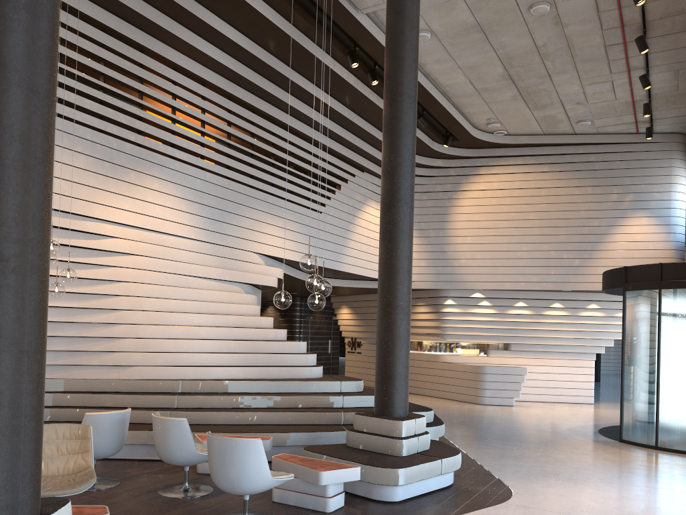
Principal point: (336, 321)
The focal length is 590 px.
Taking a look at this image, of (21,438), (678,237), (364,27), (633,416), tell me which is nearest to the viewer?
(21,438)

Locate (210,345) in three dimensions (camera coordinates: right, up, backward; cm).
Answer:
(-174, -32, -814)

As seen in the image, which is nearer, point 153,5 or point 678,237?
point 153,5

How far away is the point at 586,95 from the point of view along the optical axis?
1101cm

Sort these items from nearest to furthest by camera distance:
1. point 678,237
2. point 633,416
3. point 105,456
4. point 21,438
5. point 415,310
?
point 21,438 → point 105,456 → point 633,416 → point 678,237 → point 415,310

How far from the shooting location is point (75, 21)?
6.90m

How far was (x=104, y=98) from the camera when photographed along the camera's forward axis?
7188mm

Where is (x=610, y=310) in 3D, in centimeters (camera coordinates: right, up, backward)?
(659, 27, -1417)

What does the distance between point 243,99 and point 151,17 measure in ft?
7.21

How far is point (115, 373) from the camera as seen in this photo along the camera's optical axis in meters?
7.60

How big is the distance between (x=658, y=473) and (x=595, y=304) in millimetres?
7635

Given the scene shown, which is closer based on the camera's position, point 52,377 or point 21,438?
point 21,438

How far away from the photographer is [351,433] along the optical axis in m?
6.42

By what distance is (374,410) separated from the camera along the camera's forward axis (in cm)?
649

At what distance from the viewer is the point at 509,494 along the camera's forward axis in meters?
6.05

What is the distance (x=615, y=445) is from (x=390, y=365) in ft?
15.6

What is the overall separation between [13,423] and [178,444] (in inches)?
119

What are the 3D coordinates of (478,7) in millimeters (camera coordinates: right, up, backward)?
(1968, 4338, -8156)

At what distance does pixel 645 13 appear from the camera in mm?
8190

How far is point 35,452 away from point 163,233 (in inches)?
231

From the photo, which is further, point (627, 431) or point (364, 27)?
point (627, 431)

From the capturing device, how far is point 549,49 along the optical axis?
9.28m

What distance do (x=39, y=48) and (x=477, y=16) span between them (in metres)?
7.35
